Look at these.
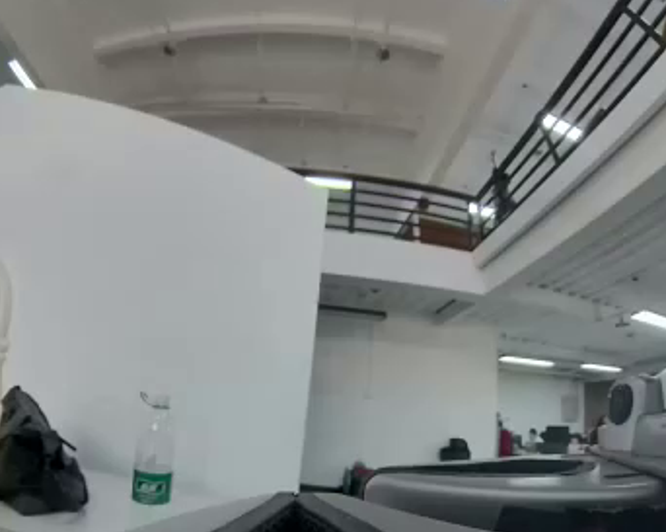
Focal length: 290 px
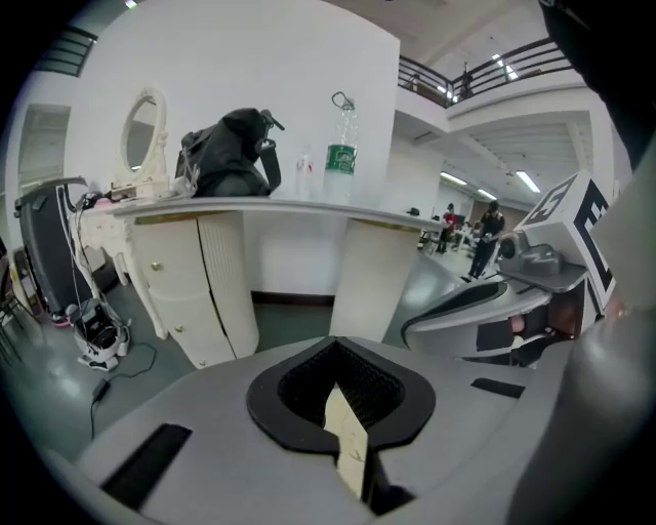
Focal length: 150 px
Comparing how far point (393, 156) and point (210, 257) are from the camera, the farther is point (393, 156).
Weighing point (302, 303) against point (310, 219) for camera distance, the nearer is point (310, 219).
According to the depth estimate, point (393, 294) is 0.55m from the camera.
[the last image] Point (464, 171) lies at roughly 3.66m from the camera.
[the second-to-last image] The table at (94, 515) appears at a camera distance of 0.38m.
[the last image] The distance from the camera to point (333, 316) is 0.72m.
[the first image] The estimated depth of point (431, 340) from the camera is 3.89m.
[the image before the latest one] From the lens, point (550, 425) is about 4.40m away.
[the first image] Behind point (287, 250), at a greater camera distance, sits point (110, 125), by 0.28m.
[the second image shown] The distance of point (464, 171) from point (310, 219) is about 5.82m.
